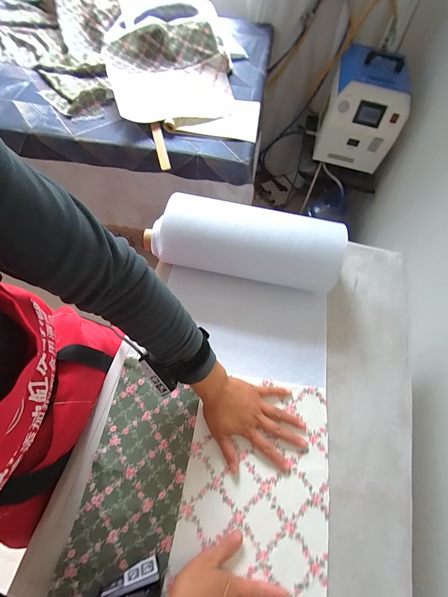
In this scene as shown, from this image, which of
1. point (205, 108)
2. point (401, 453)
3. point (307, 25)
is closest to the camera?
point (401, 453)

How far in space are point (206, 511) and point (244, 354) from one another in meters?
0.235

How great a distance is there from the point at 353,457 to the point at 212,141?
0.858 m

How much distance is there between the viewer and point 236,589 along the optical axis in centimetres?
33.4

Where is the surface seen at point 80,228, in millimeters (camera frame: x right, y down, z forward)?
(-126, -62, 231)

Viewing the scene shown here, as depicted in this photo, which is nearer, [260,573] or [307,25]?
[260,573]

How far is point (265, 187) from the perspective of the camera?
179.0cm

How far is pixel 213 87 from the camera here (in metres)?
0.905

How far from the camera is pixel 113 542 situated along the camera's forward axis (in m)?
0.359

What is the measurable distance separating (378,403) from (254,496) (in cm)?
25.0

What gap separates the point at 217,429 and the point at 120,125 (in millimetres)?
880

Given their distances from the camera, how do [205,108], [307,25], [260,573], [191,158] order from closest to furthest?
1. [260,573]
2. [191,158]
3. [205,108]
4. [307,25]

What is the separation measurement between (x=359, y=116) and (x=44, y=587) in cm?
148.5

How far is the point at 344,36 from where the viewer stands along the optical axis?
117.8 centimetres

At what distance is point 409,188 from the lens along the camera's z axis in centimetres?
119.3

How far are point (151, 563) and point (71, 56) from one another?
142.1 cm

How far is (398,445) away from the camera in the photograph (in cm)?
42.0

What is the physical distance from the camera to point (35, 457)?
1.035 ft

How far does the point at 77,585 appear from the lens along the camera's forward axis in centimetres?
33.9

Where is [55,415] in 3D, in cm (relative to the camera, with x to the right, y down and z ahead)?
(-21.9, 15.2, 34.2)

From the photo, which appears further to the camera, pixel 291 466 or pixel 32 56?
pixel 32 56

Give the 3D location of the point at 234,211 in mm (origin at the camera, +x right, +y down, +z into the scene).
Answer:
(19, -161, 485)
